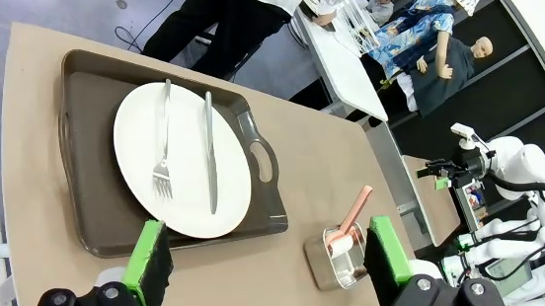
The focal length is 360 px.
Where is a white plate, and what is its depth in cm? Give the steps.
Position in the image: (186, 212)
Opposite edges: (132, 90), (230, 230)
Span in pixels = √((230 - 132)² + (230 - 90)²) = 171 px
True span ≈ 25.3 cm
Depth = focal length · true span / span in pixels = 360 · 25.3 / 171 = 53.3 cm
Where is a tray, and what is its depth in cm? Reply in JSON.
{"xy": [98, 81], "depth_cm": 48.4}
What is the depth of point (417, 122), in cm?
460.0
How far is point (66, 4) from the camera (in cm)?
139.9
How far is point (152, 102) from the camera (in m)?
0.528
